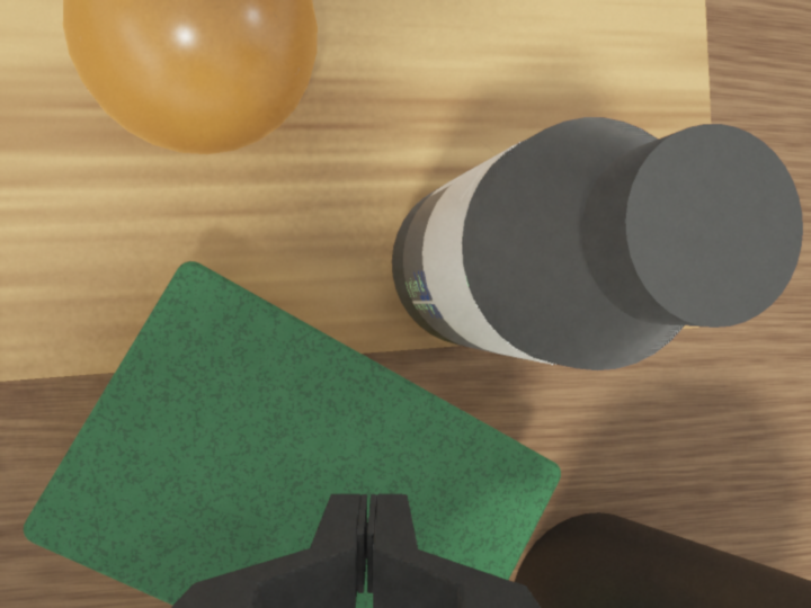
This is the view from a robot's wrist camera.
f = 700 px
In the picture from the camera on the wrist, what's the up/down difference between the ball at (194,66) and the gripper's direction line? Roughly is fine. Answer: up 4 inches
Is the bottle at (600,242) less than 2 inches from the gripper's fingertips? True or false? Answer: false
Estimate the left/right move needed to align the gripper with the sponge at (269,449). Roughly is fine. Answer: left 1 inch
In the wrist camera image, what side-to-side and up-down translation aligns the tool tip with pixel (446,153)? Roughly is fine. Answer: right 1 inch; up 3 inches
if the hand moves 1.6 inches straight ahead, does it still fall short of the sponge at (269,449)
True or false? Answer: false
